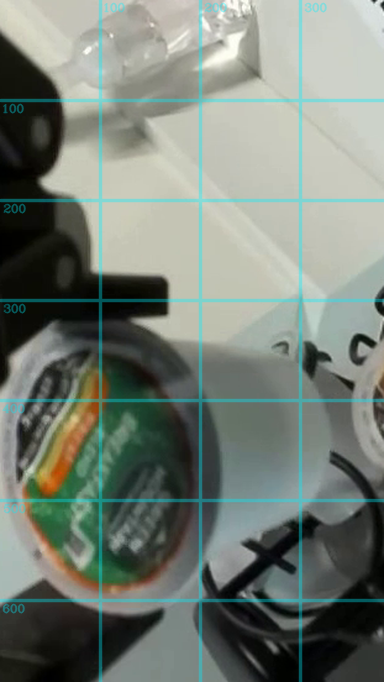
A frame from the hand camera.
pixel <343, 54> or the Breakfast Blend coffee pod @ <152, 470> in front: the Breakfast Blend coffee pod @ <152, 470>
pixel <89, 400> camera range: 15 cm
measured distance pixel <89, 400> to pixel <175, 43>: 57 cm
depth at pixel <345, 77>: 63 cm
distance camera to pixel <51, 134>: 12 cm
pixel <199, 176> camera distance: 68 cm
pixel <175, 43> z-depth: 67 cm
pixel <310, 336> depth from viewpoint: 65 cm
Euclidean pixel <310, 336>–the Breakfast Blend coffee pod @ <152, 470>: 52 cm
